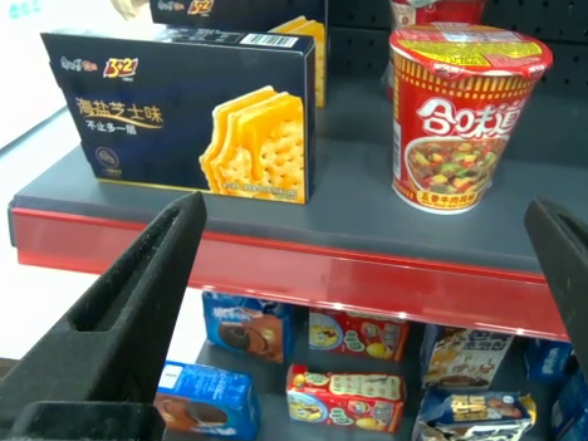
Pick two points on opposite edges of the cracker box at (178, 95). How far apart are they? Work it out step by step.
Real size ≈ 13.0 cm
Edge pixels: (171, 187), (184, 28)
Apparent size = √((184 - 171)² + (187 - 28)²) = 160 px
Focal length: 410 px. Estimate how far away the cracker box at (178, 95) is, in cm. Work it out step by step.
Distance from the camera = focal length · real size / apparent size = 410 · 13.0 / 160 = 33.3 cm
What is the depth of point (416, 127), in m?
0.298
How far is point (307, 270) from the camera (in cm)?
32.3
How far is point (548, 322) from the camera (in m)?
0.303
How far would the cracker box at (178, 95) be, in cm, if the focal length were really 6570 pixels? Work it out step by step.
Distance from the camera = focal length · real size / apparent size = 6570 · 13.0 / 160 = 533.8 cm
